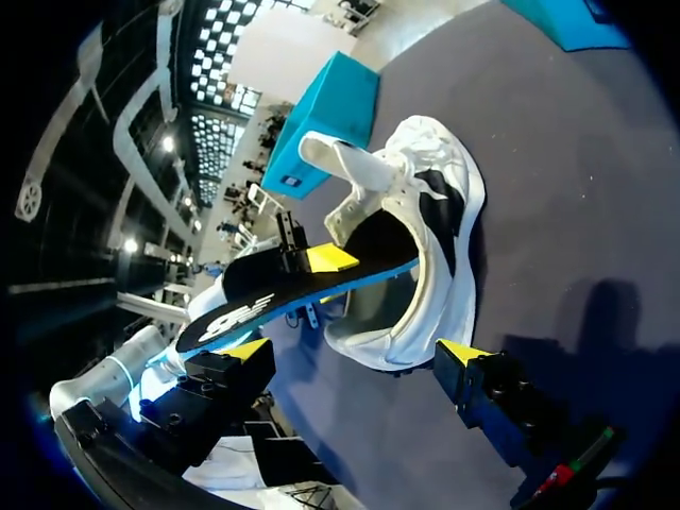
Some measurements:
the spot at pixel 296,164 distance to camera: 495 millimeters
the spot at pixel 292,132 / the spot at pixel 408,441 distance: 883 millimeters
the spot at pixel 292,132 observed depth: 687 millimeters
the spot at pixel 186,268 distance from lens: 5113 millimeters
